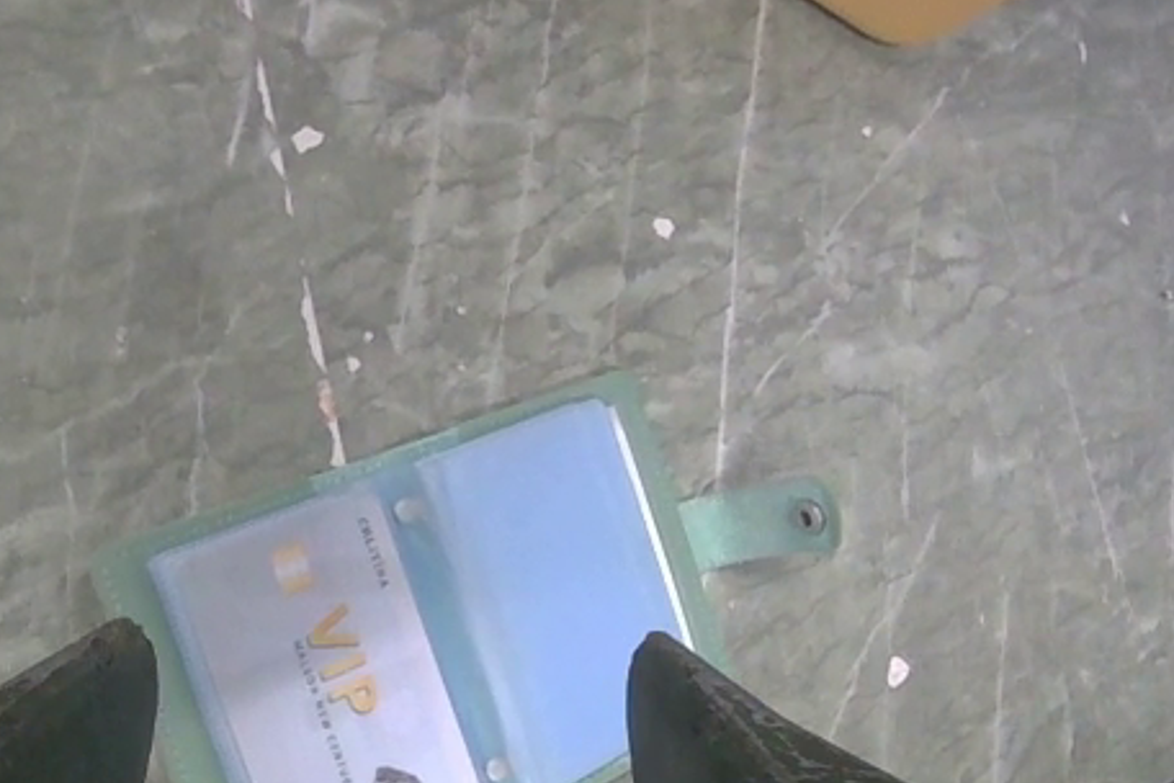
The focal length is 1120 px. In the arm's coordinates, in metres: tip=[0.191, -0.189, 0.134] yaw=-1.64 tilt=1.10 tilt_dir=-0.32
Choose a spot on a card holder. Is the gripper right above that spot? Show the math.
Card holder: pixel (395, 619)
Going straight down, the gripper lands at: (185, 663)
Gap right in the image ~ 0.051 m
Gap up in the image ~ 0.013 m
Image right, in the arm's axes = (cos(yaw), sin(yaw)) = (cos(-1.64), sin(-1.64)) = (-0.069, -0.998)
Image up, in the arm's axes = (-sin(yaw), cos(yaw)) = (0.998, -0.069)
Move = gap right * image right + gap up * image up = 0.051 * (-0.069, -0.998) + 0.013 * (0.998, -0.069) = (0.009, -0.052) m
Goal = tip + move = (0.191, -0.189) + (0.009, -0.052) = (0.200, -0.241) m
Length of the move = sqrt(0.009**2 + (-0.052)**2) = 0.053 m
Lined up (within 0.02 m)? 0.053 >= 0.02, so no
